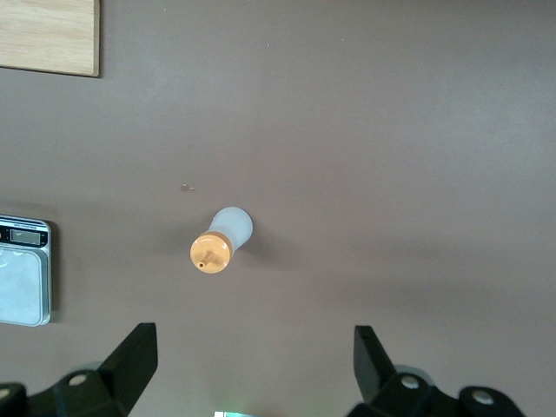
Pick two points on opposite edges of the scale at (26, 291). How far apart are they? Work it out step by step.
Physical size ≈ 19.8 cm
Edge pixels: (25, 218), (25, 325)
Size in pixels = 325 - 218 = 107 px
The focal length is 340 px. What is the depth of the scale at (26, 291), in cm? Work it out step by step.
Distance = focal length × physical size / size in pixels = 340 × 19.8 / 107 = 62.9 cm
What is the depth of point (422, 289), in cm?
60.2
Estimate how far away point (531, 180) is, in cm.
55.7
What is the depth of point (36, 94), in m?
0.569
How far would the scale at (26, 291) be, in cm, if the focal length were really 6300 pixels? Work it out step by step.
Distance = focal length × physical size / size in pixels = 6300 × 19.8 / 107 = 1165.8 cm
